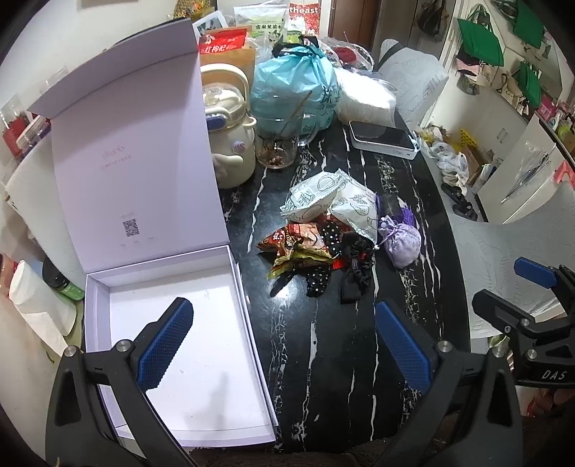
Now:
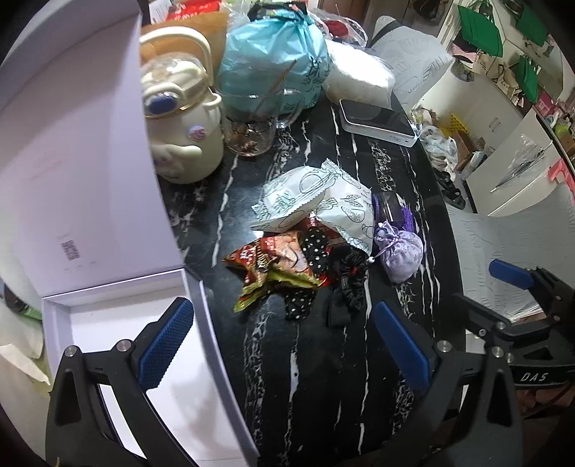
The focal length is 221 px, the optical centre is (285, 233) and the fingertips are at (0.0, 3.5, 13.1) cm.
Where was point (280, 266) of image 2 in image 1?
[304, 246]
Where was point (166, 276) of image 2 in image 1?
[213, 251]
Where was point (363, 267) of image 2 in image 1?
[370, 252]
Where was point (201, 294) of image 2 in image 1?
[237, 273]
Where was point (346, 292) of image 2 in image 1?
[356, 271]
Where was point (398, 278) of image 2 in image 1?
[400, 263]
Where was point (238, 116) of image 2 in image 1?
[268, 136]
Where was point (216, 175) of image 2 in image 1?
[249, 183]
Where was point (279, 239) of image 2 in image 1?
[302, 226]
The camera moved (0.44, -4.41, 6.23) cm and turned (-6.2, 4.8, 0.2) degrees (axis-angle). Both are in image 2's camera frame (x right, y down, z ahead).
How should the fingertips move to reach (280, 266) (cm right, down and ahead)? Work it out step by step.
Same point in image 1: (304, 246)
Lens distortion: small
Without the rotation = (304, 246) rotated by (6.2, -4.8, -0.2) degrees = (285, 222)
Shift in y = 222 - 266 = -44 px
Pixels from centre = 222 - 233 = -11 px
Depth = (focal length · move down - pixels from centre · move ahead) / shift = (221 · (-4.41) - (-11) · 6.23) / (-44) = (-974.61 - (-68.53)) / (-44) = -906.08 / (-44) = 20.6 cm
Right of the camera = (x - centre x) · depth / focal length = (280 - 285) · 20.6 / 221 = -0.5 cm
Down from the camera = (y - centre y) · depth / focal length = (266 - 233) · 20.6 / 221 = 3.1 cm
Offset = (right, down, depth) - fingertips = (-0.5, 3.1, 20.6) - (0.0, 3.5, 13.1) = (-0.5, -0.4, 7.5) cm
Would the fingertips close on that exact spot? no
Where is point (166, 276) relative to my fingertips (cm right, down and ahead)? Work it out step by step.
Same point in image 1: (213, 251)
Lens distortion: too large to triangulate
Depth ≈ 18.1 cm
Right of the camera ≈ -11.1 cm
Down from the camera ≈ 4.0 cm
Offset = (right, down, depth) - fingertips = (-11.1, 4.0, 18.1) - (0.0, 3.5, 13.1) = (-11.1, 0.5, 5.0) cm
Would the fingertips close on that exact spot? no
